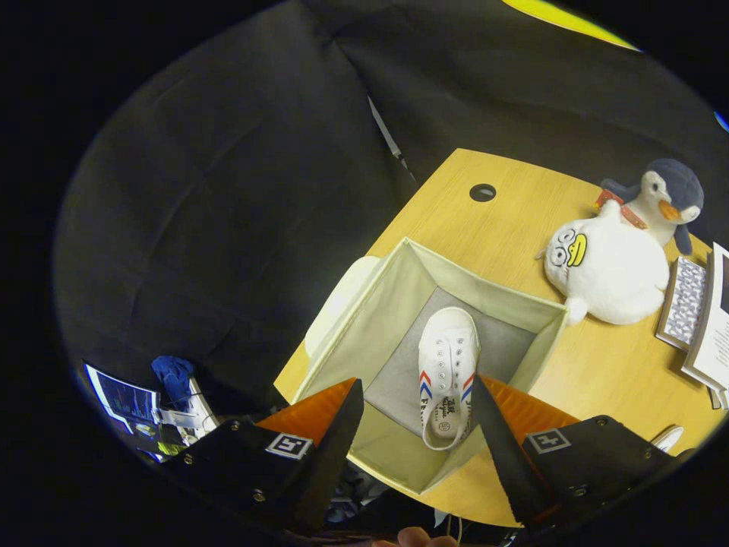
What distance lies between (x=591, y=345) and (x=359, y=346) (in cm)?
33.4

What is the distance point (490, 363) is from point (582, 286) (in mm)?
182

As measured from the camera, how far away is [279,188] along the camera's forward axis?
0.698m

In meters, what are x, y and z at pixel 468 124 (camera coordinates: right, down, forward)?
(0.240, -0.449, 0.490)

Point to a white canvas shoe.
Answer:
(448,357)

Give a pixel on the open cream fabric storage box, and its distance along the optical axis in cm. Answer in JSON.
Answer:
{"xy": [378, 319], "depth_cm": 29.9}

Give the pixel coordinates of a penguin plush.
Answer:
(667, 197)

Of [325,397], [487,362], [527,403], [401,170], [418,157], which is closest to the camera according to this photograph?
[527,403]

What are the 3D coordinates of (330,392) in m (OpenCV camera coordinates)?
(-0.022, 0.076, 0.126)

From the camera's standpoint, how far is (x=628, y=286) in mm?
167

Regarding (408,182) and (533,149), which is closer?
(533,149)

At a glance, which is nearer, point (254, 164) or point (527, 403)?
point (527, 403)

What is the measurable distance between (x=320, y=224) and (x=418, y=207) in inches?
16.83

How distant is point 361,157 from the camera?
78.1cm

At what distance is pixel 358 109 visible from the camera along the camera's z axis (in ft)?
2.136

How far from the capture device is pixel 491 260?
0.383m

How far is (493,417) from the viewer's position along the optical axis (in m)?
0.091

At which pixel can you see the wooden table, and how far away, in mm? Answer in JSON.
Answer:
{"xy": [606, 365], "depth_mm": 204}

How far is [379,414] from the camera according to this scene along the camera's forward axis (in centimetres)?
32.6

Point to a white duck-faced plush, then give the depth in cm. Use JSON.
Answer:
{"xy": [613, 273], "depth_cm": 18.2}

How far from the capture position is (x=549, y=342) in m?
0.166

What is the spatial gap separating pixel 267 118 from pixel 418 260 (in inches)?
25.36
